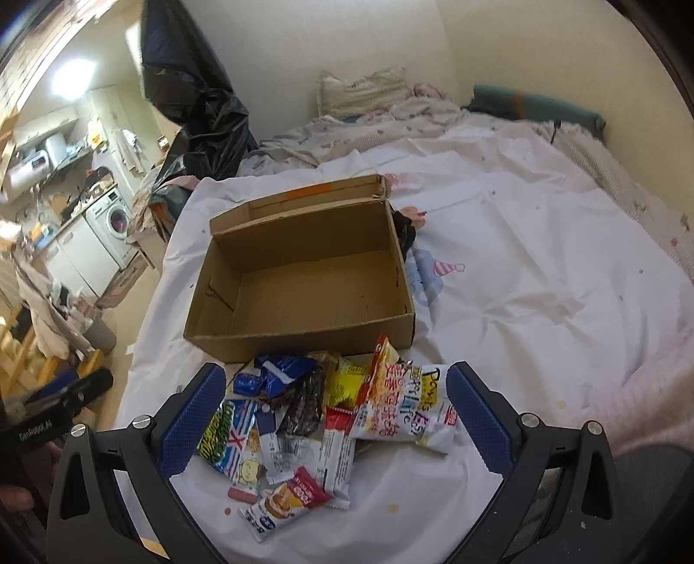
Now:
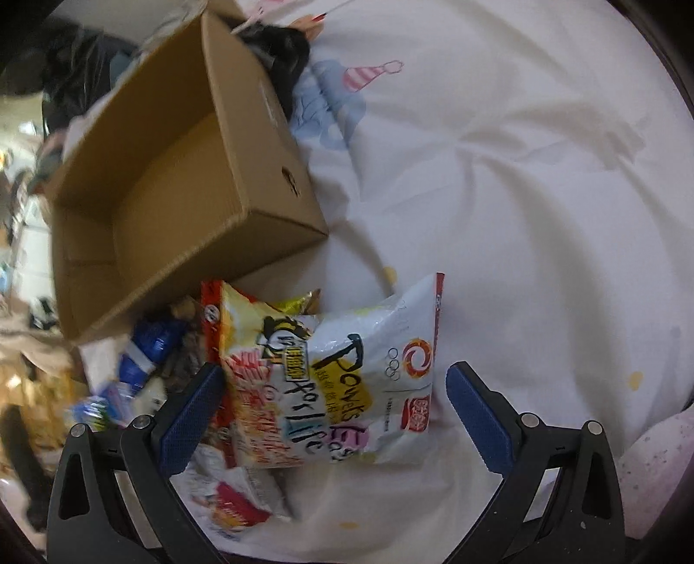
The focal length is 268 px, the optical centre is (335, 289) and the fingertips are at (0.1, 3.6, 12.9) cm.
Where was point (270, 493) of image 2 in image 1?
[348, 471]
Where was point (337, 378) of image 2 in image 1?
[429, 382]
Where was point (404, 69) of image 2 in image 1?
[465, 270]
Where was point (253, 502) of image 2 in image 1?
[325, 484]
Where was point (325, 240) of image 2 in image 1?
[411, 346]
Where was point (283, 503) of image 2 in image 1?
[348, 486]
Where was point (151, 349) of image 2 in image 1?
[288, 370]
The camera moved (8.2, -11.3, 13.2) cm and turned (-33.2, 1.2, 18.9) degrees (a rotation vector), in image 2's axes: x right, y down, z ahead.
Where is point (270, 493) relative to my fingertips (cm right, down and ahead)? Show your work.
Match in image 1: (348, 471)
Lens distortion: too large to triangulate
Depth ≈ 13.5 cm
Right of the camera ≈ -4.3 cm
Down from the camera ≈ 13.5 cm
From the fingertips = (right, down, depth) - fingertips = (-4.3, 13.5, 13.5) - (0.1, 3.6, 12.9) = (-4.4, 9.9, 0.6) cm
Between the fingers? no
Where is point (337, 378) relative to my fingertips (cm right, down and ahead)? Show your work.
Match in image 1: (429, 382)
Lens distortion: small
Without the rotation = (429, 382) rotated by (33.2, -1.2, -18.9) degrees = (422, 190)
Shift in y = 190 - 378 = -188 px
Pixels from centre = 190 - 289 = -99 px
Depth = (focal length × move down - pixels from centre × move ahead) / shift = (268 × (-11.3) - (-99) × 13.2) / (-188) = (-3028.4 - (-1306.8)) / (-188) = -1721.6 / (-188) = 9.2 cm
Right of the camera ≈ 0.1 cm
Down from the camera ≈ 3.2 cm
From the fingertips = (right, down, depth) - fingertips = (0.1, 3.2, 9.2) - (0.1, 3.6, 12.9) = (0.0, -0.4, -3.7) cm
Between the fingers? maybe
